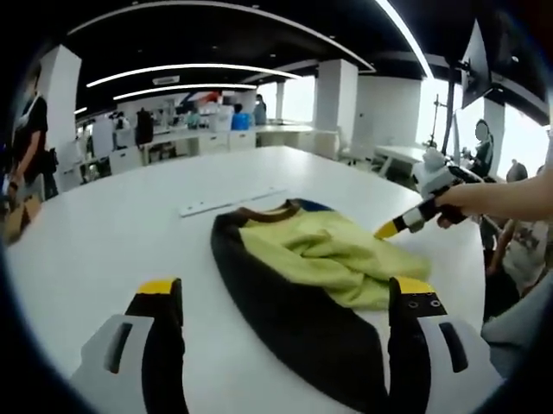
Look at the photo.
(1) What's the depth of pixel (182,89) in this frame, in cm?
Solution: around 478.2 cm
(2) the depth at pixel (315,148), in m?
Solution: around 3.246 m
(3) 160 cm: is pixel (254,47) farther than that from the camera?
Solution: yes
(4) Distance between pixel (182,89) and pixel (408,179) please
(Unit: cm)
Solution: around 696.8 cm
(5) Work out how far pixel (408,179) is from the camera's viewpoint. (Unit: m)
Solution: around 2.133 m
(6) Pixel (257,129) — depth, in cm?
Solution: around 257.5 cm
